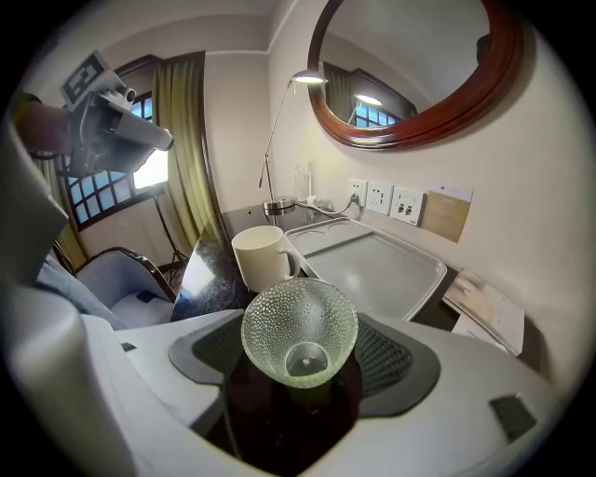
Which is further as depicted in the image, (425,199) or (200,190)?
(200,190)

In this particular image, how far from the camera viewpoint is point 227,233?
1.549 feet

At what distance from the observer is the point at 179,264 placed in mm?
1372

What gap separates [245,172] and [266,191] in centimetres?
26.9

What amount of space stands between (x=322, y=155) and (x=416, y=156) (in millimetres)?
431

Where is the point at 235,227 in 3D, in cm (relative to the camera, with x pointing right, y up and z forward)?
(-25.5, 5.1, 51.5)

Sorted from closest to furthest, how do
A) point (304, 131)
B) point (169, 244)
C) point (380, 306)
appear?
point (380, 306)
point (304, 131)
point (169, 244)

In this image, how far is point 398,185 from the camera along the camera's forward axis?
32.4 centimetres

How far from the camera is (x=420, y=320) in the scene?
14.8 centimetres

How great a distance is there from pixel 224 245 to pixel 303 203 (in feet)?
1.570

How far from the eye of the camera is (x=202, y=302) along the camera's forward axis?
209mm

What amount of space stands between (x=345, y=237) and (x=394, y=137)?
292 mm

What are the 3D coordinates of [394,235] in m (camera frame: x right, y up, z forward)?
(0.279, 0.017, 0.370)

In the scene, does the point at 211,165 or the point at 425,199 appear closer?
the point at 425,199

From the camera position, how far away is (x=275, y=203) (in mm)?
692

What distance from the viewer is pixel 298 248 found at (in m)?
0.319

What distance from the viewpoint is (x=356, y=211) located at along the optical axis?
0.499 m
